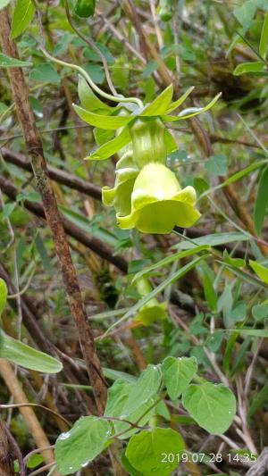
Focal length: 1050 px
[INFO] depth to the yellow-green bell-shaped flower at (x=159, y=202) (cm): 36.6
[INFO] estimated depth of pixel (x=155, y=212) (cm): 37.0
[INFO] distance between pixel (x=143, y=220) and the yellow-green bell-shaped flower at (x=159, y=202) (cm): 0.8
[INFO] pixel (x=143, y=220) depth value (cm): 36.8
